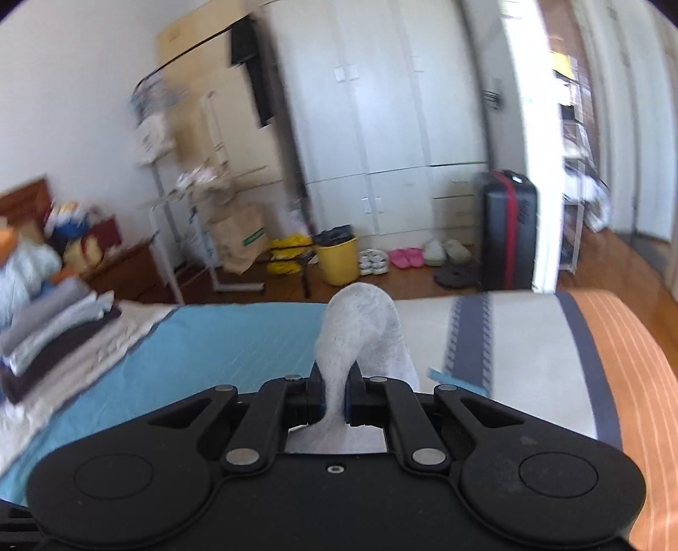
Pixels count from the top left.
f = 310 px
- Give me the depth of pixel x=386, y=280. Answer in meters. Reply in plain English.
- It's 1.61 meters away.
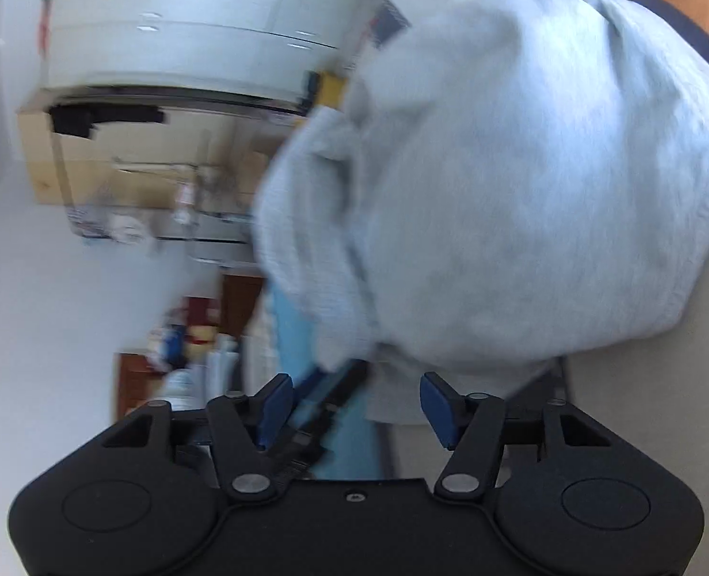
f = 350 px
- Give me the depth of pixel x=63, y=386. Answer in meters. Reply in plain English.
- It's 1.32 meters away.
